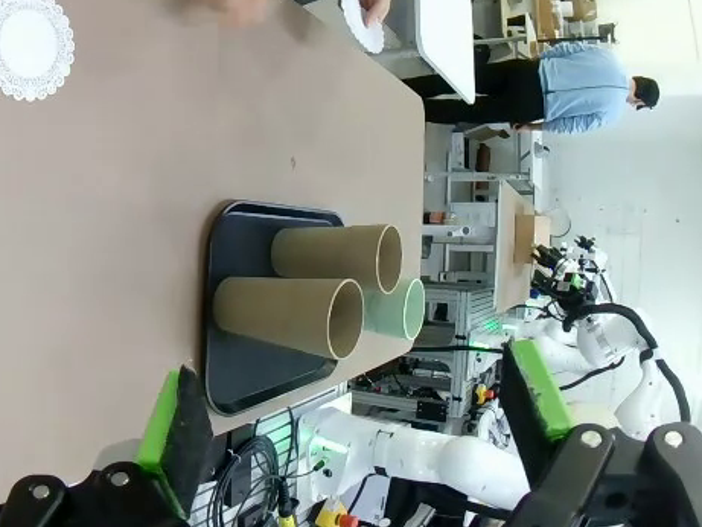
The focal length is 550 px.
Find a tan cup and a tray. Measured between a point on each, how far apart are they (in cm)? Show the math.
Tan cup: at (309, 316), depth ~ 54.7 cm
Tray: at (248, 372), depth ~ 68.7 cm
Offset across the image ~ 13.2 cm
Depth offset = 68.7 - 54.7 = 14.0 cm
Total distance = sqrt(offset across the image**2 + depth offset**2) = sqrt(13.2**2 + 14.0**2) = 19.2 cm
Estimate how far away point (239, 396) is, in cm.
66.8
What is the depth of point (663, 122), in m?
4.202
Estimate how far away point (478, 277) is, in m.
2.968
